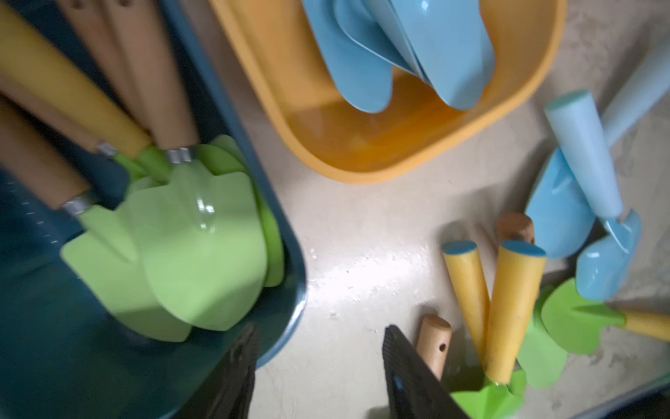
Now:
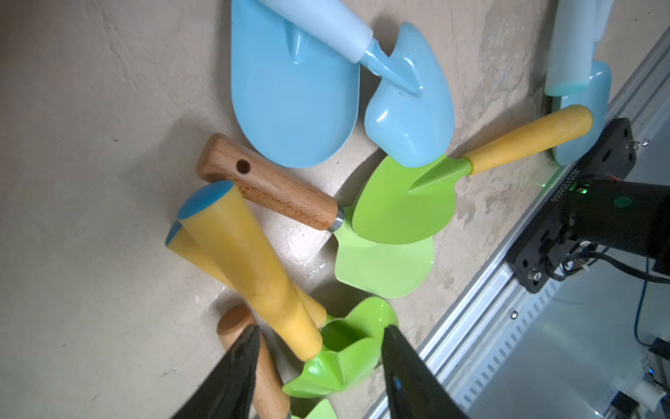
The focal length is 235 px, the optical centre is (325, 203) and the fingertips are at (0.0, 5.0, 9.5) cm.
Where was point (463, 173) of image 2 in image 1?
[614, 322]
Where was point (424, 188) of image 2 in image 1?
[582, 315]
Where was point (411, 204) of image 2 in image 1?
[570, 320]
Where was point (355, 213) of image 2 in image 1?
[541, 302]
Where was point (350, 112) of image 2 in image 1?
[578, 241]
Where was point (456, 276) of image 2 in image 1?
[563, 404]
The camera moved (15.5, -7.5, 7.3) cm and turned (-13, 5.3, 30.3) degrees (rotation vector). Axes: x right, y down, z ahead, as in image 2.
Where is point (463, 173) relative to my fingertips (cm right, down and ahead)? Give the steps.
Match in image 1: (614, 322)
Lens distortion: small
With the camera's turn undone = (614, 322) rotated by (13, -5.3, -30.3) degrees = (567, 121)
Shift in x = 567 − 463 = 104 px
Pixels from centre = 567 − 325 = 242 px
Depth = (focal length × move right − pixels from centre × move ahead) ÷ shift = (235 × 15.5 − 242 × 7.3) ÷ 104 = (3642.5 − 1766.6) ÷ 104 = 1875.9 ÷ 104 = 18.0 cm
Right of the camera = (x − centre x) × depth ÷ focal length = (463 − 325) × 18.0 ÷ 235 = 10.6 cm
Down from the camera = (y − centre y) × depth ÷ focal length = (173 − 203) × 18.0 ÷ 235 = -2.3 cm
Offset = (right, down, depth) − fingertips = (10.6, -2.3, 18.0) − (0.0, 5.0, 9.5) = (10.6, -7.3, 8.5) cm
If I closed now, would that point be between the fingertips? no
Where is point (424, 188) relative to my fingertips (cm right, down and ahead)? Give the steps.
Match in image 1: (582, 315)
Lens distortion: small
With the camera's turn undone = (582, 315) rotated by (13, -5.3, -30.3) degrees = (541, 130)
Shift in x = 541 − 424 = 117 px
Pixels from centre = 541 − 325 = 216 px
Depth = (focal length × move right − pixels from centre × move ahead) ÷ shift = (235 × 15.5 − 216 × 7.3) ÷ 117 = (3642.5 − 1576.8) ÷ 117 = 2065.7 ÷ 117 = 17.7 cm
Right of the camera = (x − centre x) × depth ÷ focal length = (424 − 325) × 17.7 ÷ 235 = 7.5 cm
Down from the camera = (y − centre y) × depth ÷ focal length = (188 − 203) × 17.7 ÷ 235 = -1.1 cm
Offset = (right, down, depth) − fingertips = (7.5, -1.1, 17.7) − (0.0, 5.0, 9.5) = (7.5, -6.1, 8.2) cm
If I closed now, would that point be between the fingertips? no
